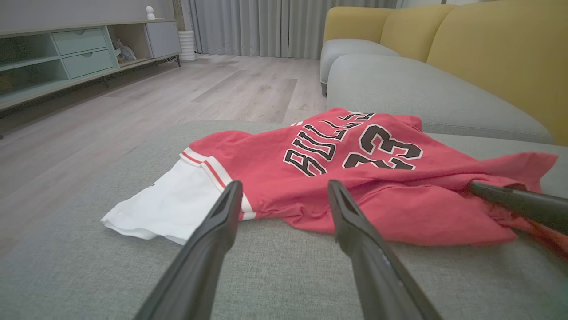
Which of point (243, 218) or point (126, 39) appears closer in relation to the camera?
point (243, 218)

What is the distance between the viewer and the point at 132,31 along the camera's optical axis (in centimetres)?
200.4

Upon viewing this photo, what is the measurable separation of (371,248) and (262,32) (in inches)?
148.87

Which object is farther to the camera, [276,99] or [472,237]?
[276,99]

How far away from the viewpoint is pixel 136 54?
212.2cm

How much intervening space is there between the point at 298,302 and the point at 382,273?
0.378ft

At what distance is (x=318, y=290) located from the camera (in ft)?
0.531

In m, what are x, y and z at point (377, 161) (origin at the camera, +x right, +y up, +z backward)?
(0.112, 0.010, -0.262)

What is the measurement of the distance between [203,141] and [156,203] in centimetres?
9.6

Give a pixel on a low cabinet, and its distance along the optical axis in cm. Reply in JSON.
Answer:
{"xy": [66, 54], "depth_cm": 134.9}

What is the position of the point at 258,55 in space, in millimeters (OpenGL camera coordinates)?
(-402, 1796, -3388)

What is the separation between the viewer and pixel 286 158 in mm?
264

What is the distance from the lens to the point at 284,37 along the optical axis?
3.214 metres

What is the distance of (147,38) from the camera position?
2023mm

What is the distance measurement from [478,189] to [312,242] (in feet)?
0.523

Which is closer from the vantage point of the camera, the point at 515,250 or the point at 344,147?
the point at 515,250

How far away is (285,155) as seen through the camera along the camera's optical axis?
26.9 centimetres

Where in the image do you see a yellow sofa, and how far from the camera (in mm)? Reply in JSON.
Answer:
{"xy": [488, 58], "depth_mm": 857}

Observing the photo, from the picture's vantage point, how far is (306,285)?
0.165 meters

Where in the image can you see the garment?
(337, 175)
